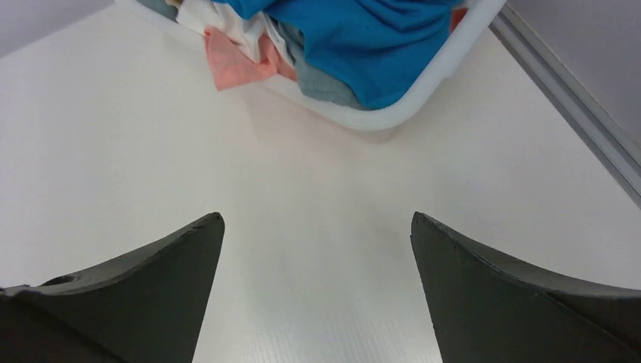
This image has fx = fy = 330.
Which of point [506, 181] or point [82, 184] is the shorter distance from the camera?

Point [506, 181] is nearer.

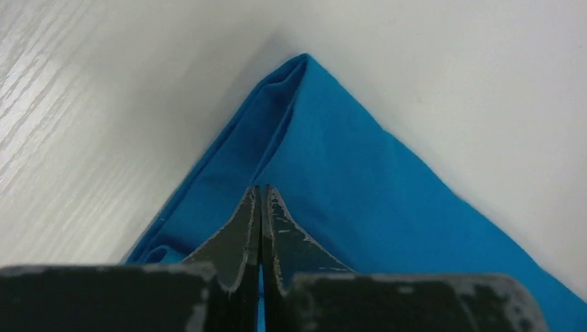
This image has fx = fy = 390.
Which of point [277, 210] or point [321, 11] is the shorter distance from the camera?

Point [277, 210] is nearer.

